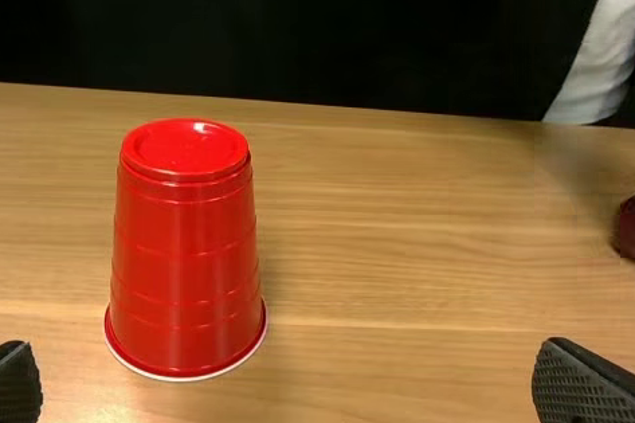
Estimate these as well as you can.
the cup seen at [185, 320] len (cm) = 13.6
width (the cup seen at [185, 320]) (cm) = 7.1
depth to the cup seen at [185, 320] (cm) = 26.4
